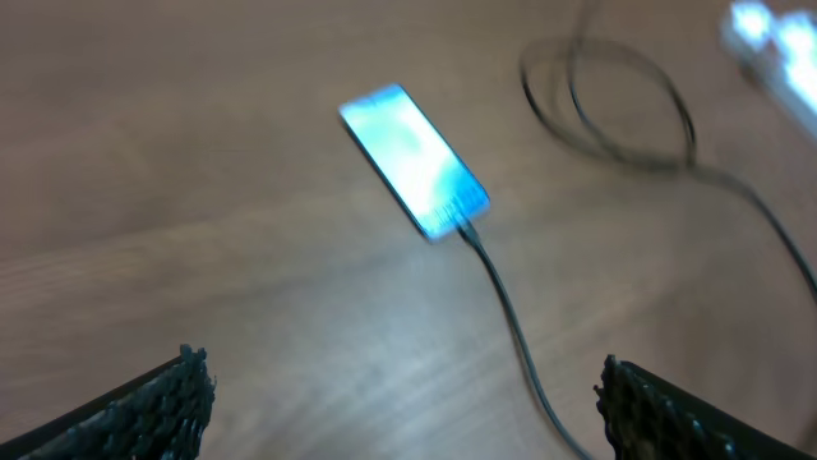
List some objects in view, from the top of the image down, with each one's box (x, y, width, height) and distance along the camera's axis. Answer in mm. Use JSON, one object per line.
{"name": "black cable", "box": [460, 0, 357, 460], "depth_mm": 446}
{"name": "smartphone", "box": [340, 84, 150, 157], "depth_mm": 388}

